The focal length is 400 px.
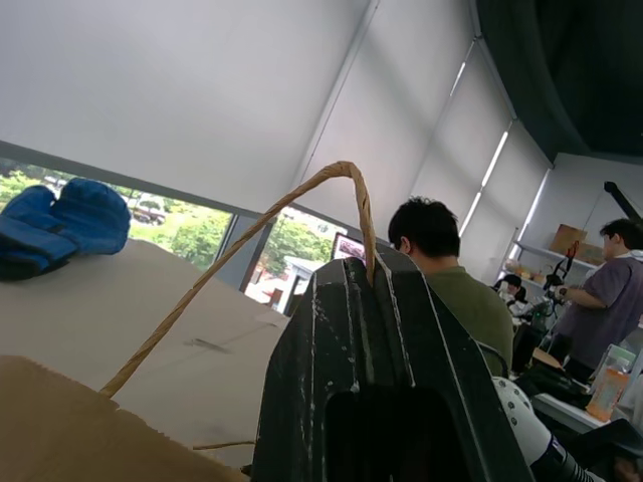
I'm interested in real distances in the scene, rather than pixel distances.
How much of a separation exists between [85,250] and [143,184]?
1.876 feet

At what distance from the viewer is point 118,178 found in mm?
1028

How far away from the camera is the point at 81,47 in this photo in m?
0.859

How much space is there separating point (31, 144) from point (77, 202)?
331 millimetres

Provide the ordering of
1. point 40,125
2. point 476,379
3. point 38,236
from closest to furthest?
point 476,379 < point 38,236 < point 40,125

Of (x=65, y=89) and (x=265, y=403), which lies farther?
(x=65, y=89)

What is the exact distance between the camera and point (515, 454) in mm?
53

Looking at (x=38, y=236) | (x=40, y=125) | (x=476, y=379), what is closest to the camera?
(x=476, y=379)

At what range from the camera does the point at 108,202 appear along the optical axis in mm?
650

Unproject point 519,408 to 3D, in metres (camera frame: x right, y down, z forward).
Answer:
(0.157, 0.133, 0.312)

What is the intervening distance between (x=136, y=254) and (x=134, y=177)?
0.394 m

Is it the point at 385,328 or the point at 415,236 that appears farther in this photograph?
the point at 415,236

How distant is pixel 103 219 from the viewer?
0.658m

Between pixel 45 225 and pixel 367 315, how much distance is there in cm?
62.5

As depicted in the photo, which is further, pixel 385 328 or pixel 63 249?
pixel 63 249

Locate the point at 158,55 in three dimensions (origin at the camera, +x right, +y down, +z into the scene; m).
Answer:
(-0.414, -0.471, 1.004)

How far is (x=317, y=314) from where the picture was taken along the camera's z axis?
0.069 metres

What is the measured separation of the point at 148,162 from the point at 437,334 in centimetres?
116.6

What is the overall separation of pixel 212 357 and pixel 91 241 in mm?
273

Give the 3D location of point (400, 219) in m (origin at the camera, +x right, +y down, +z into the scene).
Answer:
(0.205, -0.056, 1.039)

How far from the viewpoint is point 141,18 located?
0.936 m

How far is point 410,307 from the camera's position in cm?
6.8

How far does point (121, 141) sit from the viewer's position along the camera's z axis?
3.292 ft
